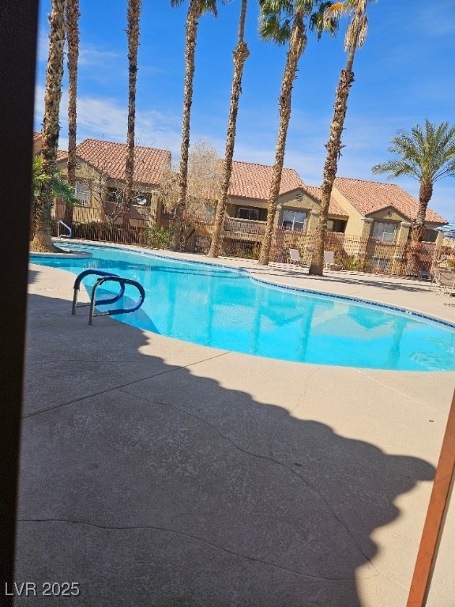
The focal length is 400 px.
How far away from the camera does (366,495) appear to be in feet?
8.59

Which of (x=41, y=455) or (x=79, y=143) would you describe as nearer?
(x=41, y=455)

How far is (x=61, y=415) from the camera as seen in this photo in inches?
124

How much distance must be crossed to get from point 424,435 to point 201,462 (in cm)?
210

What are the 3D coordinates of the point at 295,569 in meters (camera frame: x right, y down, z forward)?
(0.33, 1.29, 1.96)

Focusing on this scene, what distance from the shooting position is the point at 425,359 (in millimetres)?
8422

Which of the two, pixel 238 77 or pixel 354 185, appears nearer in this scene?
pixel 238 77

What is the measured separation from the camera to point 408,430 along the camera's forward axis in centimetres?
365

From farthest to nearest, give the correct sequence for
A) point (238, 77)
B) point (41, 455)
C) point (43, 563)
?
point (238, 77)
point (41, 455)
point (43, 563)

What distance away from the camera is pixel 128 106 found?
884 inches

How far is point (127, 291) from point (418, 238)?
19.5 meters

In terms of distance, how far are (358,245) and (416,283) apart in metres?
5.96

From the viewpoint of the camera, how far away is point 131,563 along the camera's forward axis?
1.87 meters

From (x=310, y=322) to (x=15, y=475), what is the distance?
1028 centimetres

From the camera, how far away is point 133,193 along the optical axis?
27.3 m

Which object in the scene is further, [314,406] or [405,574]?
[314,406]

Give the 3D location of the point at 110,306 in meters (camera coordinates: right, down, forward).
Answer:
(-2.83, 0.07, 9.77)

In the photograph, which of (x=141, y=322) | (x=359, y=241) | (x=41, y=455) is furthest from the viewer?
(x=359, y=241)

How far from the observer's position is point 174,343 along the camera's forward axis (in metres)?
5.52

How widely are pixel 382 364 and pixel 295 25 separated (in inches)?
638

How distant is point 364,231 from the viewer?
33.4 metres

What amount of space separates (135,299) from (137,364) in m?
7.41

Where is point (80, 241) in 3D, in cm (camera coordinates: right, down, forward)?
(-804, -338, 2206)
